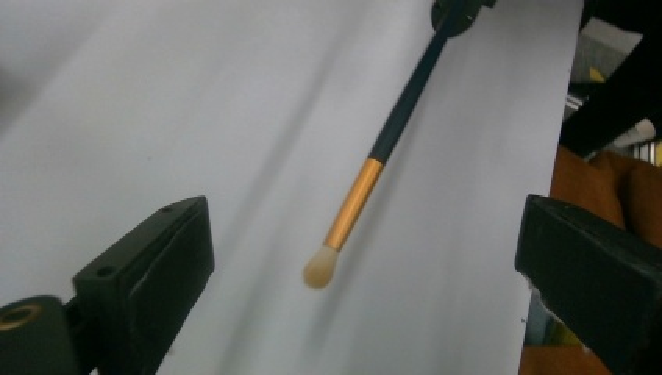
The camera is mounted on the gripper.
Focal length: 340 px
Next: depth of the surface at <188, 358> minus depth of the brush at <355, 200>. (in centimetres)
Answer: 3.3
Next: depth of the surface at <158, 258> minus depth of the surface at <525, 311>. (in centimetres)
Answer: -12.4
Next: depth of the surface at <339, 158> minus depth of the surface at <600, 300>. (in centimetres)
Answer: 13.5
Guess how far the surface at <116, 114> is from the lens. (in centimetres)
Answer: 18.2
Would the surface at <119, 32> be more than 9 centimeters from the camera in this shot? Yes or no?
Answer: Yes.
